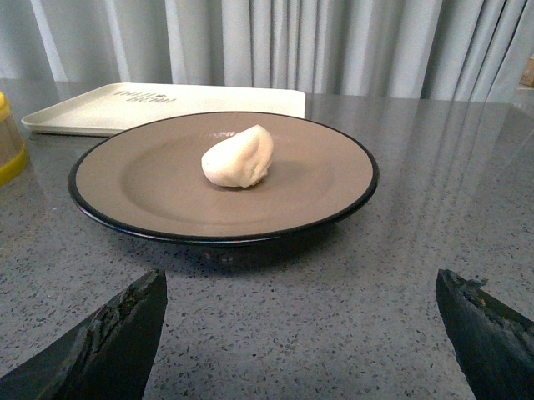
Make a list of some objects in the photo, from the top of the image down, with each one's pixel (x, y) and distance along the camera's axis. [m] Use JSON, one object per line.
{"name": "white curtain", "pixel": [463, 50], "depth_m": 0.600}
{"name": "cream rectangular tray", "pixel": [111, 109], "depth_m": 0.549}
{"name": "yellow and brown container", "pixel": [14, 157], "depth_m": 0.329}
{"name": "beige crumpled object", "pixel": [244, 158], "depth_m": 0.260}
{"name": "brown plate", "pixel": [148, 181], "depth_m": 0.265}

